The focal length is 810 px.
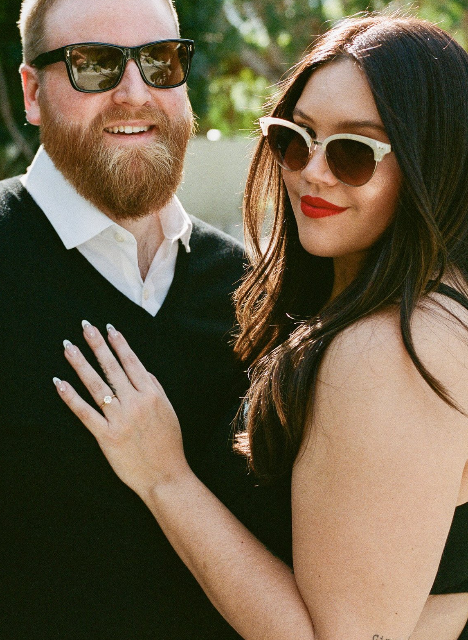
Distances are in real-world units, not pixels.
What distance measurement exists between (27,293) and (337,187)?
695 mm

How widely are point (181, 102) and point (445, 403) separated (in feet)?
3.48

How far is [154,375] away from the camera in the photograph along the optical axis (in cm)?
182

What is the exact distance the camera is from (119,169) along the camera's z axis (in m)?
1.89

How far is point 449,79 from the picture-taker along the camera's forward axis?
5.20 feet

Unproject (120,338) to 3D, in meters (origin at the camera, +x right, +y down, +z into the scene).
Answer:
(-0.25, 0.04, 1.75)

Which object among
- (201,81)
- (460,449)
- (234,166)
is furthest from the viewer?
(234,166)

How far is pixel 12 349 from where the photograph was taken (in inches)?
66.5

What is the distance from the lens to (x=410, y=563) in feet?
4.61

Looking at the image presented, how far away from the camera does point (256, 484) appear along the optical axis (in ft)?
5.48

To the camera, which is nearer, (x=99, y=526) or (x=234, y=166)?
(x=99, y=526)

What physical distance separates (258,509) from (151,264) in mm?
645

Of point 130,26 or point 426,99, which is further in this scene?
point 130,26

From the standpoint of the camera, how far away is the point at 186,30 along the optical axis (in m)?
6.01

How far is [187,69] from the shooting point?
6.60 ft

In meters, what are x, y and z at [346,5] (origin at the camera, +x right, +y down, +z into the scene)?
(1.81, -5.03, 12.89)

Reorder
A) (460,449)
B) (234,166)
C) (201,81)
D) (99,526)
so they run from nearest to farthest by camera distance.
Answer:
(460,449) < (99,526) < (201,81) < (234,166)

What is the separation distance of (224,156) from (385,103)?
1881 centimetres

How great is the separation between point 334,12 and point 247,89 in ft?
18.0

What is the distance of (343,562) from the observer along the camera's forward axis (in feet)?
4.62

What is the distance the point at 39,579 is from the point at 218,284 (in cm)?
84

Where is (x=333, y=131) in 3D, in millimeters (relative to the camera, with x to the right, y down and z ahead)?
(200, -381, 1636)

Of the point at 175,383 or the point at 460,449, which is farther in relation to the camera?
the point at 175,383
